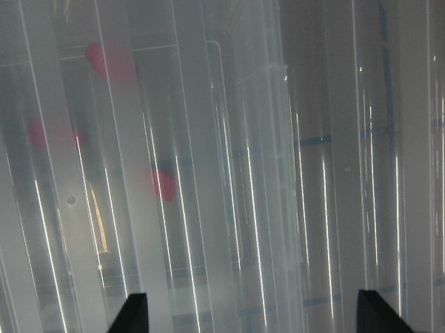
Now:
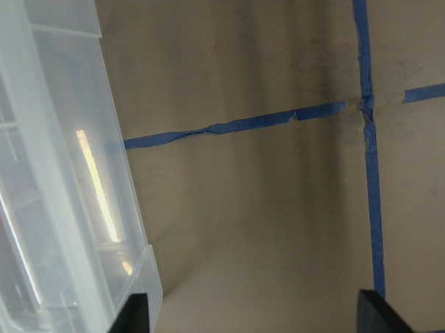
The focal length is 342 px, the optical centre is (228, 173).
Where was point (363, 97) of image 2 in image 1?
[388, 126]
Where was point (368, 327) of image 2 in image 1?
on the gripper
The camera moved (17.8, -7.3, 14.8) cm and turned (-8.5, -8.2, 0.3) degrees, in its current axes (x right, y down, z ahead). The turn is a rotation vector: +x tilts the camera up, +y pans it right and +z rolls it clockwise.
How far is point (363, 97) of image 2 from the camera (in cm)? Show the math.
Match in image 1: (388, 126)
Lens distortion: small
Corrected for the turn = (388, 126) rotated by (8.5, 8.2, -0.3) degrees = (459, 65)
Shift in x = 459 - 363 = 96 px
Pixels from centre = 459 - 228 = 231 px
Depth = (focal length · move right - pixels from centre · move ahead) / shift = (342 · 17.8 - 231 · 14.8) / 96 = (6087.6 - 3418.8) / 96 = 2668.8 / 96 = 27.8 cm
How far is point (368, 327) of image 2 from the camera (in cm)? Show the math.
Match in image 1: it moves with the camera, so can't triangulate
Estimated depth ≈ 13.4 cm
